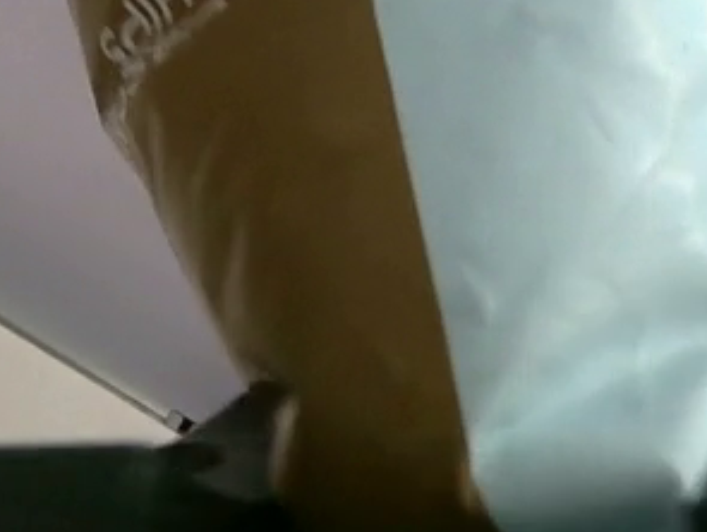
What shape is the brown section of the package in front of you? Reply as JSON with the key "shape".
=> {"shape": "long band"}
What distance separates the spot at (585, 147) from the camera? Round it.
=> about 7 centimeters
Say the depth of the spot at (461, 70). Round it.
=> about 7 centimeters
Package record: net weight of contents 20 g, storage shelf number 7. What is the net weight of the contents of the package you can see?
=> The net weight of its contents is 20 g.
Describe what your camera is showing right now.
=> A crinkled, shiny package with a brown section and a pale silvery-blue section fills most of the view, with dark gripper parts along the bottom edge and a plain pale background at the left.
depth from camera for the bag @ (523, 65)
Round it.
=> about 7 centimeters
